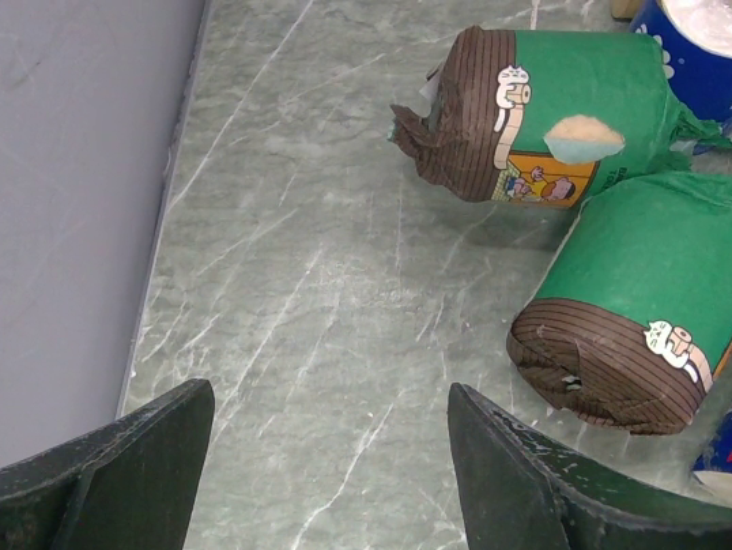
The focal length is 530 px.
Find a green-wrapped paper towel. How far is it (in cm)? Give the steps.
Pixel: (642, 306)
Opposite edges: (577, 413), (720, 176)
Span in pixels = √((720 − 577)² + (413 − 176)²) = 277 px
True span ≈ 15.8 cm
Depth = focal length × true span / span in pixels = 530 × 15.8 / 277 = 30.2 cm
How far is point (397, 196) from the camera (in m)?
0.41
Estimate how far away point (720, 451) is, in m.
0.31
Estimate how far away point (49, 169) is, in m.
0.33
